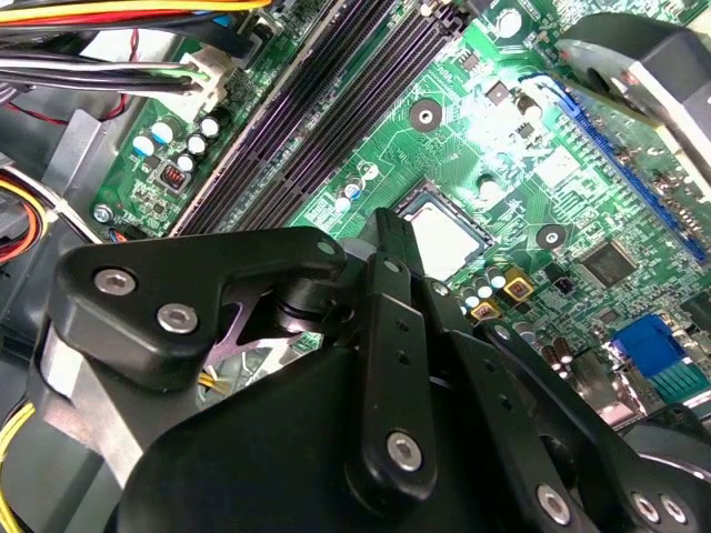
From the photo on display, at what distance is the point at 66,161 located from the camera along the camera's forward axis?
18.1cm

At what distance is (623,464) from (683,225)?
104mm

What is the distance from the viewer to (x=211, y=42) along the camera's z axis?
0.377 ft

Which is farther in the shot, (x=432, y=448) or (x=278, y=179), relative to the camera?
(x=278, y=179)

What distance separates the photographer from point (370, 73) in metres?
0.150

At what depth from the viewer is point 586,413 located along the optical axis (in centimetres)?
10.0

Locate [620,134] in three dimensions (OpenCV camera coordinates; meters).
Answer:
(0.075, -0.036, 0.122)

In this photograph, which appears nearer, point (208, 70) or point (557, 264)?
point (208, 70)

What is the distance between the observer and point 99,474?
0.229 metres

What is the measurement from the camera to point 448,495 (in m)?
0.068

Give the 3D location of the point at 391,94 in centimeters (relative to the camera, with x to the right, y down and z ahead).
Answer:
(1.3, -5.9, 15.2)

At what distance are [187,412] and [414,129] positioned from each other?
129mm

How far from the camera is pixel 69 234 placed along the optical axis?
8.22 inches

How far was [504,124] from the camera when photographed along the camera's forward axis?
0.161m

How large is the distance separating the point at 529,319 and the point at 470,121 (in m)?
0.102

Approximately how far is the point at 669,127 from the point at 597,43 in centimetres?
2.6

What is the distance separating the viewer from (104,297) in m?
0.069

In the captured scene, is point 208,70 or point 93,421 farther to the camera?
point 208,70

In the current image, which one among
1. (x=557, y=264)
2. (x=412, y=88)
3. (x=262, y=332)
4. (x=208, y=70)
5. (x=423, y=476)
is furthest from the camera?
(x=557, y=264)

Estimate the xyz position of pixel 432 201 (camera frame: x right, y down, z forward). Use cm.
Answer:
(3.1, -2.5, 17.4)

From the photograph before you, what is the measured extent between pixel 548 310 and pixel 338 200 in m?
0.114

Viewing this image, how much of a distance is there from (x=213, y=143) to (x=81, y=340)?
0.115 metres

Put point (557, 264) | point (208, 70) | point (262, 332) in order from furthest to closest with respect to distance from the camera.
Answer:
point (557, 264) > point (208, 70) > point (262, 332)
